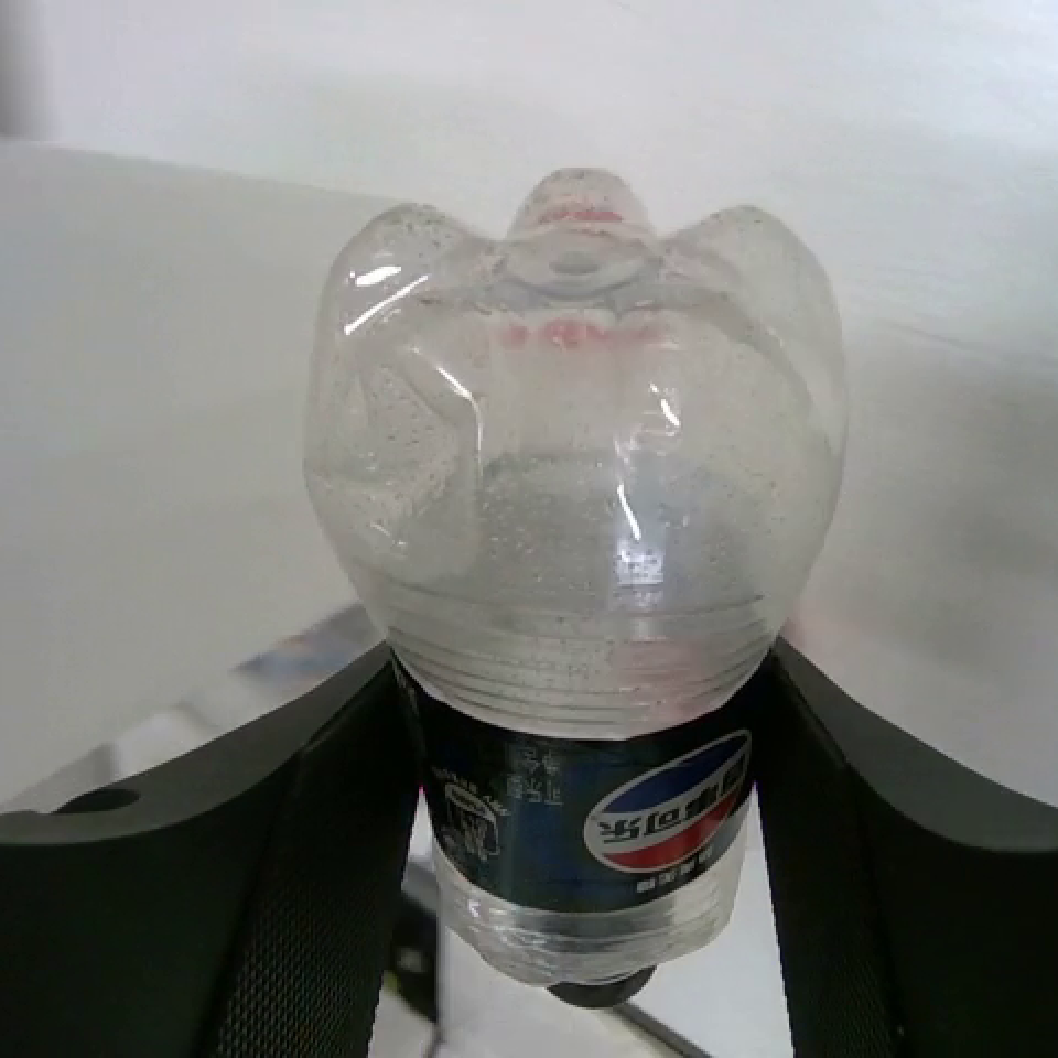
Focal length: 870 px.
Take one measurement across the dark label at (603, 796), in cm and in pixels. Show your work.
True size ≈ 4.5 cm
Edge pixels: (427, 802), (747, 792)
Size in the image = √((747 − 427)² + (802 − 792)²) = 320 px
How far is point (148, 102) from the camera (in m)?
0.46
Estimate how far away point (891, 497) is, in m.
0.31
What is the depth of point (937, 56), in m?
0.26
